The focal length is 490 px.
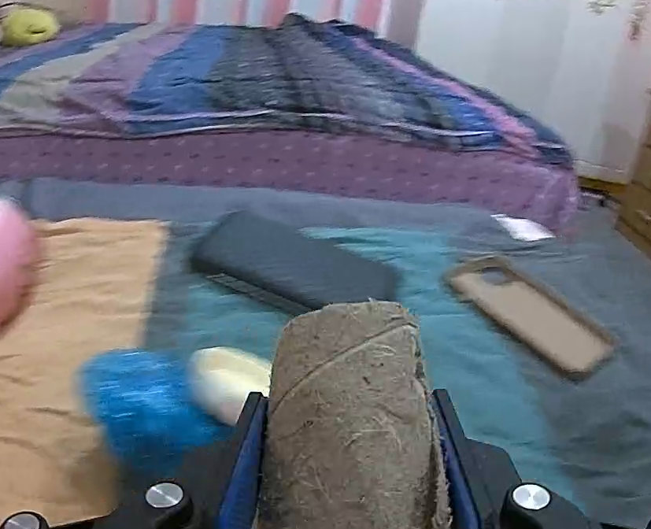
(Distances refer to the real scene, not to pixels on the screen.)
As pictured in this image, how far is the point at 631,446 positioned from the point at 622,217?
2234mm

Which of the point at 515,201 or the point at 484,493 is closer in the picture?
the point at 484,493

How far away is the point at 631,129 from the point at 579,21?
747mm

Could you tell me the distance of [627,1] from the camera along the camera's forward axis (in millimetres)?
2025

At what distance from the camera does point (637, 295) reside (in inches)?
60.65

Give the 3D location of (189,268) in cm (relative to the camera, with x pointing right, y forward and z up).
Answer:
(-10.2, 35.7, -0.3)

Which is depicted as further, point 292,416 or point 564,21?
point 564,21

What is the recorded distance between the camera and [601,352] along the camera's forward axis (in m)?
0.333

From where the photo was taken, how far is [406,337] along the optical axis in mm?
111

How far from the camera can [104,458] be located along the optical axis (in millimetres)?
215

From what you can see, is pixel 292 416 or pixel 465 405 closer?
pixel 292 416

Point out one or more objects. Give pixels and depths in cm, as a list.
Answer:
- teal blanket (503, 415): 27.8 cm
- cardboard tube (353, 438): 9.5 cm

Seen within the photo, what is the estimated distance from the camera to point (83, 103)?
32.81 inches

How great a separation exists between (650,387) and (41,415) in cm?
41.1

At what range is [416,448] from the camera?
0.314 ft

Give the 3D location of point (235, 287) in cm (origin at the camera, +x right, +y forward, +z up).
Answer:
(-6.5, 34.8, -1.6)

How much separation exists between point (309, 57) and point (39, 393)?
1.304 metres

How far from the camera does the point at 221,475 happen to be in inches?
3.22
